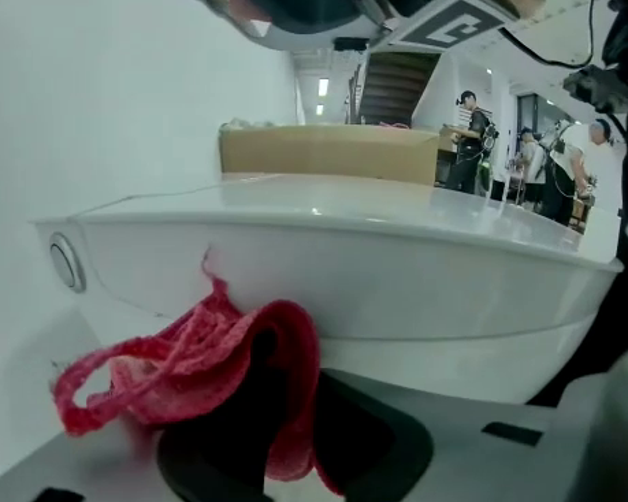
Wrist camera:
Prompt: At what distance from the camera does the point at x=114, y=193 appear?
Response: Depth: 0.9 feet.

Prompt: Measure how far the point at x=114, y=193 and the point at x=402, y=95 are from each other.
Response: Roughly 16.3 feet.

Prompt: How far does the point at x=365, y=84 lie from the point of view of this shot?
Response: Estimated at 11.4 feet.

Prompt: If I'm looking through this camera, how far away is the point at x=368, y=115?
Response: Close to 12.7 feet.

